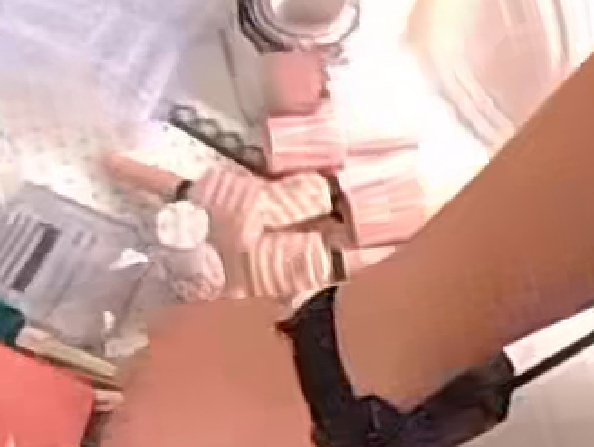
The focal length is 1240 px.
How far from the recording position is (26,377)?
586mm

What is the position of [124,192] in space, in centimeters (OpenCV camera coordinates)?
(-9.2, -1.6, 66.2)

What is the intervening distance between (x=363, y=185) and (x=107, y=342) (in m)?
0.16

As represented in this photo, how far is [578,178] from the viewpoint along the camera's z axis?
1.454 feet

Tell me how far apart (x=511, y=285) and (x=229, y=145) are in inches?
10.56

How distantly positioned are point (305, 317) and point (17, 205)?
22.7 centimetres

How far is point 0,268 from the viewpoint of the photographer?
0.65 metres

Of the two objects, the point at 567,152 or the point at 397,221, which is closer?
the point at 567,152

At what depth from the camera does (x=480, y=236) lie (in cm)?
46.0

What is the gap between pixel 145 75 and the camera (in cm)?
65.2

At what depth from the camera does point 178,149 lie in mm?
689

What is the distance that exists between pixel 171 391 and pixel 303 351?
0.211 feet

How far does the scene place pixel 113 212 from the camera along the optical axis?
0.66 metres

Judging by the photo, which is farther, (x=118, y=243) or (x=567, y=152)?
(x=118, y=243)

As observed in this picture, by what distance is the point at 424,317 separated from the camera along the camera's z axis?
468 mm

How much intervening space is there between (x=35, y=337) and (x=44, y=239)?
61mm

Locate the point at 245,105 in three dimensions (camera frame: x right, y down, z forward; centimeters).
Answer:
(-3.0, -6.8, 72.2)

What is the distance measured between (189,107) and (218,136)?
23 mm

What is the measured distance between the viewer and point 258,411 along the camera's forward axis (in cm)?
49.2

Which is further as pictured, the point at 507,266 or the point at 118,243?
the point at 118,243

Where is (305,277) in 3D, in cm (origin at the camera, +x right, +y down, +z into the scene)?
(0.4, 2.8, 63.8)
